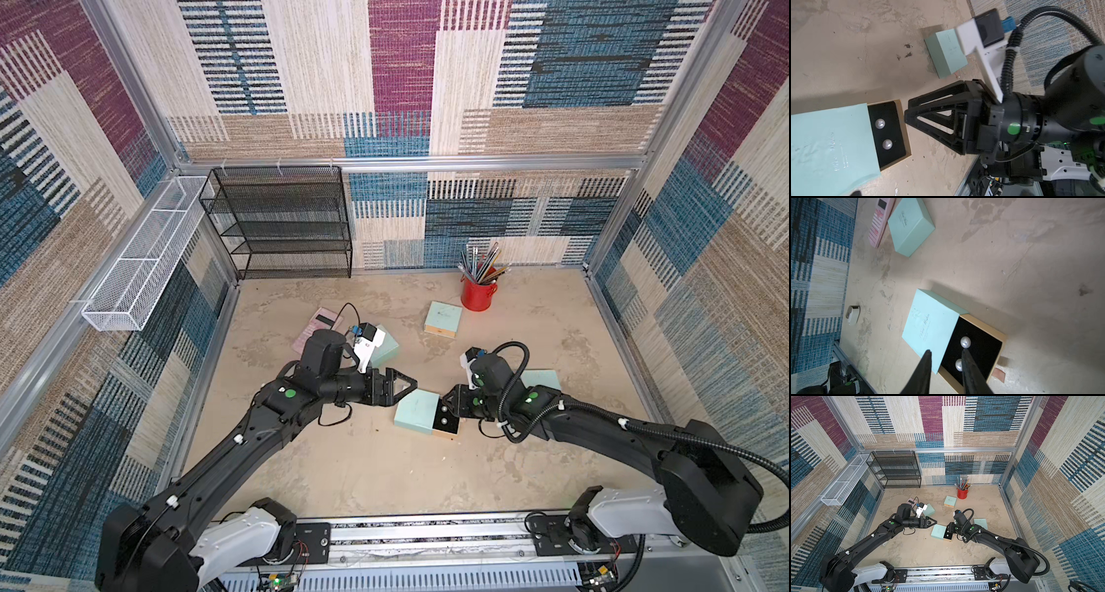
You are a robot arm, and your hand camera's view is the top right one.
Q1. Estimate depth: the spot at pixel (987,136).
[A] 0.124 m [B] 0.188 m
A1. B

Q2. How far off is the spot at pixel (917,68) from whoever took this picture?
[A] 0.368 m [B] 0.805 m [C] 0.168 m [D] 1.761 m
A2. A

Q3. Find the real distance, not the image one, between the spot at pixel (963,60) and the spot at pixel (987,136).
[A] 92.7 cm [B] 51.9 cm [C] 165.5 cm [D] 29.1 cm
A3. D

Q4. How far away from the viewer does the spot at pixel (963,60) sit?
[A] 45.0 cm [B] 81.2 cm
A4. A

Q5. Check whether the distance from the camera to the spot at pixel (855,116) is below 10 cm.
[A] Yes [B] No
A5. B

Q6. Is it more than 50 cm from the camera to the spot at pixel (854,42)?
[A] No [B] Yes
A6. A

